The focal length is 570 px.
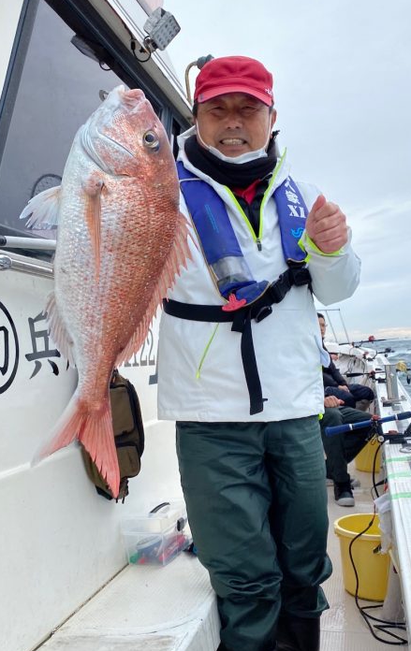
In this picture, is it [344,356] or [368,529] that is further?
[344,356]

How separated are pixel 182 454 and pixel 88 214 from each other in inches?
41.1

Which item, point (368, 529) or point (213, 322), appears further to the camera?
point (368, 529)

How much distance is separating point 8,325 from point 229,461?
2.91ft

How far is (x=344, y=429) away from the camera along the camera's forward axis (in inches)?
135

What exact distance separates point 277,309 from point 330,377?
16.9 feet

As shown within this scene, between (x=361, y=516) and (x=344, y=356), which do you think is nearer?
(x=361, y=516)

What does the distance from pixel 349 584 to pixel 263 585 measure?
1.74 meters

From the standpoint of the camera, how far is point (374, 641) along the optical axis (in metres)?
2.93

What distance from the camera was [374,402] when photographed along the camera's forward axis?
681 cm

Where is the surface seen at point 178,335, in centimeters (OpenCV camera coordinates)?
(-10, 4, 206)

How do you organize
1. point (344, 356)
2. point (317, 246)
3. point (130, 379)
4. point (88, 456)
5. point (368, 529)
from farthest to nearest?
1. point (344, 356)
2. point (368, 529)
3. point (130, 379)
4. point (88, 456)
5. point (317, 246)

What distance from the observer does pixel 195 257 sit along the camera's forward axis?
2.08 meters

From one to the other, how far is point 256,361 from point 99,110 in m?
0.98

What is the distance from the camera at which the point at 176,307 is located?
81.7 inches

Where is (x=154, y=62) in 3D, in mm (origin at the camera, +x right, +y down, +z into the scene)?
(-270, -1408, 3032)

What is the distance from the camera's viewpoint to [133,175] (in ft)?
4.82

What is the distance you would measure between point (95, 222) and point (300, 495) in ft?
4.25

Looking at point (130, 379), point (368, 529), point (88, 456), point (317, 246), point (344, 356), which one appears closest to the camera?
point (317, 246)

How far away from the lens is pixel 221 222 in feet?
6.82

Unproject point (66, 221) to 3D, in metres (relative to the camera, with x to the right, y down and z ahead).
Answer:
(-0.34, -0.26, 1.39)

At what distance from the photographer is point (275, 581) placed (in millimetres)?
2042

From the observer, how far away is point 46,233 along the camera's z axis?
86.9 inches
